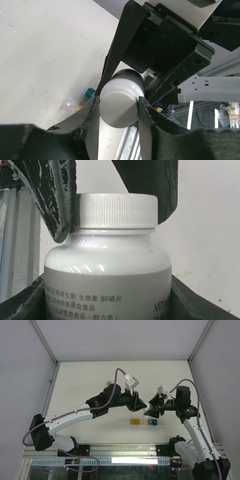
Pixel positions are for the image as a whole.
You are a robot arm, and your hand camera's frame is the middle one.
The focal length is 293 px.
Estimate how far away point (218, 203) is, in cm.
43.3
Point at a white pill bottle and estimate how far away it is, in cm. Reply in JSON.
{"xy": [108, 319], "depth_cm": 9.5}
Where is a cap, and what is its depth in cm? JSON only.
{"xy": [116, 210], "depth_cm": 9.7}
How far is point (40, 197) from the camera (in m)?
0.106
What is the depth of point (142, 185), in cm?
12.3
